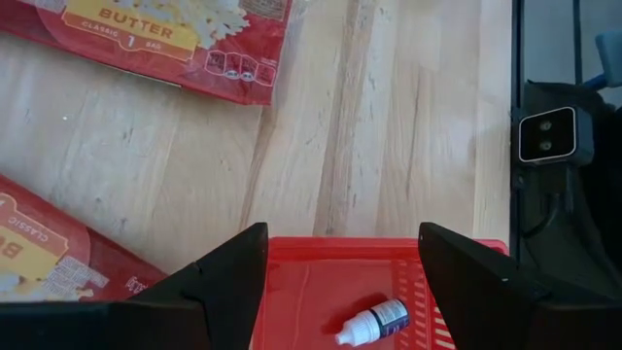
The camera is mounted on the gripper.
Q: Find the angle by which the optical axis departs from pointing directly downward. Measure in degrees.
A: 24
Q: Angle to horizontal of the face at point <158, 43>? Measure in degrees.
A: 6
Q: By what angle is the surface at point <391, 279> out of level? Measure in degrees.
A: 2
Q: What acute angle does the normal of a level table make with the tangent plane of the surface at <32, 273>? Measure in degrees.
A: 87
